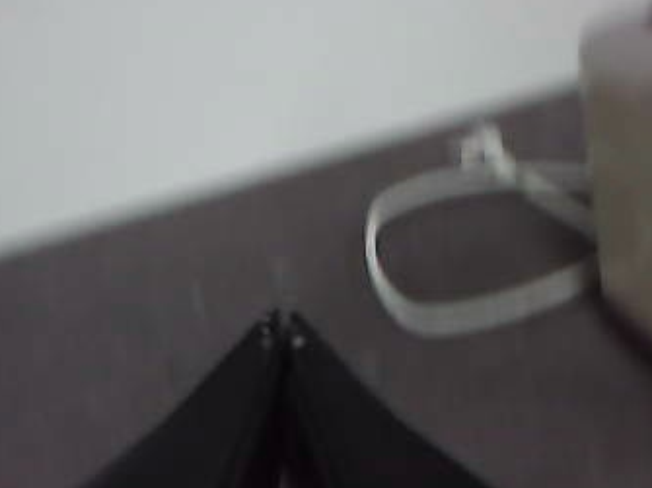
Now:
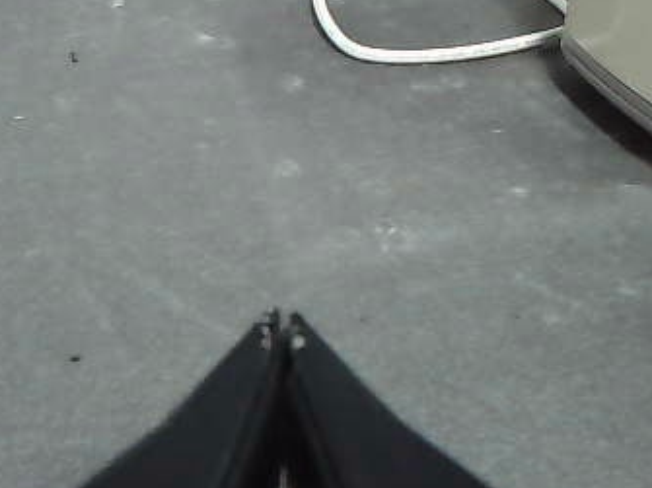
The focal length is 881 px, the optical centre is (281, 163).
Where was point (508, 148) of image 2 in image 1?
[574, 410]
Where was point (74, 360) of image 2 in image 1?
out of view
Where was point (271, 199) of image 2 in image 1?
out of view
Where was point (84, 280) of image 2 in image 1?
out of view
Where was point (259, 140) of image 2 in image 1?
hidden
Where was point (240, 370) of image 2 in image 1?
on the gripper
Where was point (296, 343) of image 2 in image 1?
on the gripper
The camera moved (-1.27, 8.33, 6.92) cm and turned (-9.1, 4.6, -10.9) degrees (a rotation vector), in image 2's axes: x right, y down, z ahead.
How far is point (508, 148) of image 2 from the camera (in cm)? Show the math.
In image 1: (574, 410)
Lens distortion: small
With the camera's turn undone = (574, 410) rotated by (9.1, -4.6, 10.9) degrees = (453, 303)
Shift in y = 303 - 148 = 155 px
Pixels from centre = 303 - 163 = 140 px
Depth = (focal length * move down - pixels from centre * move ahead) / shift = (881 * 8.33 - 140 * 6.92) / 155 = (7338.73 - 968.8) / 155 = 6369.93 / 155 = 41.1 cm
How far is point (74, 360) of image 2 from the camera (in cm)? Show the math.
In image 1: out of view, so can't triangulate
Depth ≈ 30.1 cm
